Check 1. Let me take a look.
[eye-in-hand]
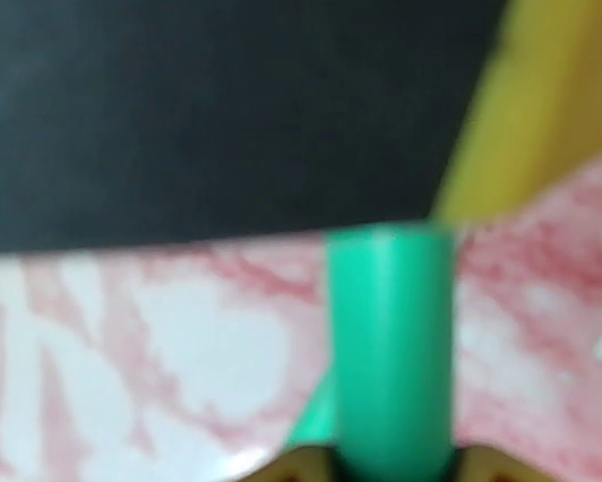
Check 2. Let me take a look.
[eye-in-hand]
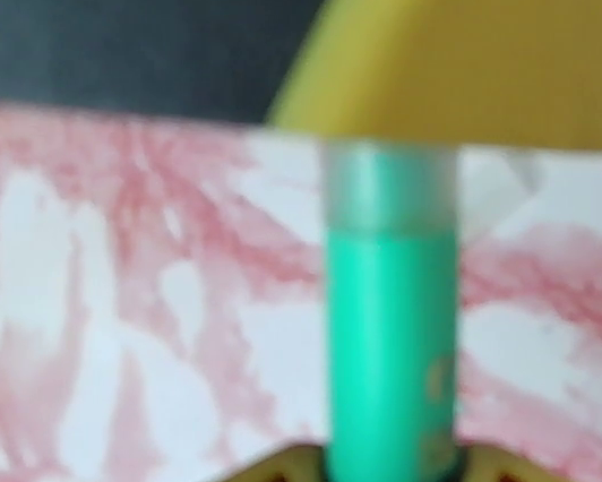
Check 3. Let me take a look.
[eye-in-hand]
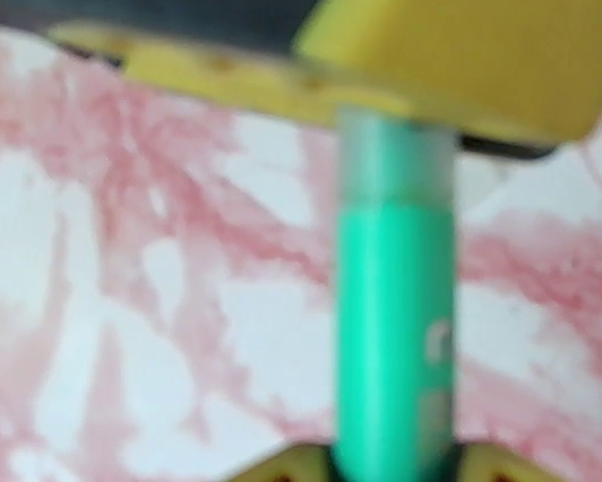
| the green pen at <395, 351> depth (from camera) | 85 mm |
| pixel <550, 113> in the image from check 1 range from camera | 43 mm |
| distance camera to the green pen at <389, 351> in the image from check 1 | 82 mm |
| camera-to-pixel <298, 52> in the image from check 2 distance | 48 mm |
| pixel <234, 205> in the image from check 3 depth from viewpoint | 265 mm |
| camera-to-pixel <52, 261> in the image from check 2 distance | 295 mm |
